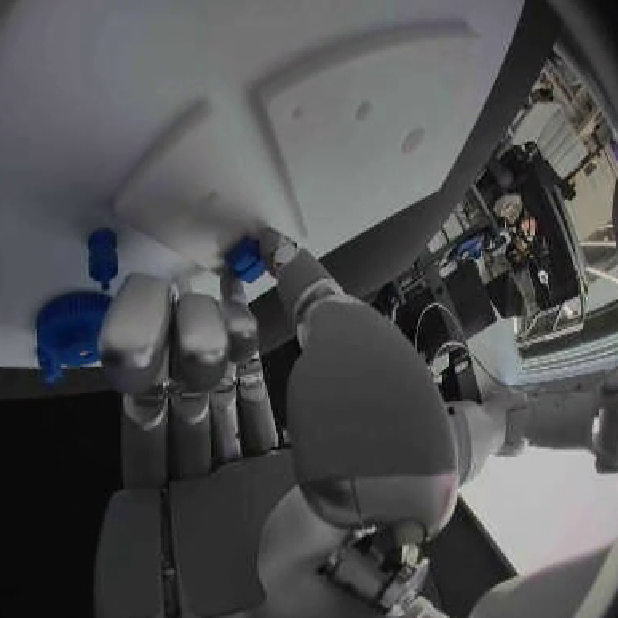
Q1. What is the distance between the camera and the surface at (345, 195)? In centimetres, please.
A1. 14.1 cm

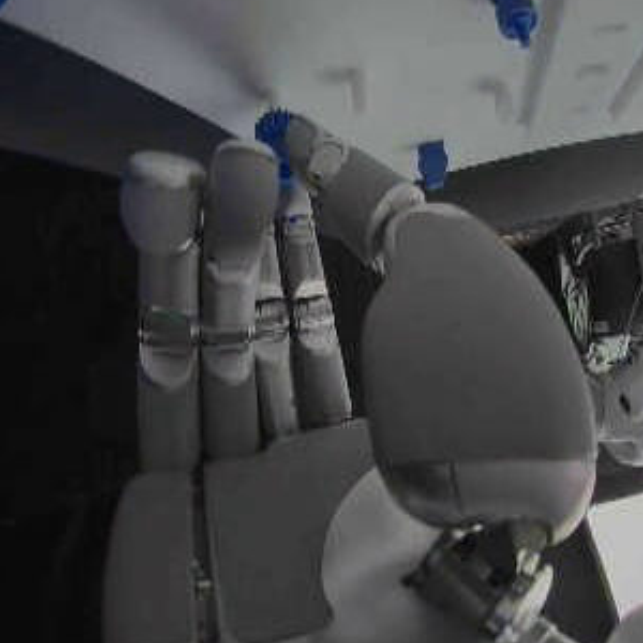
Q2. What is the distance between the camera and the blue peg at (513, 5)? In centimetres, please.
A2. 5.2 cm

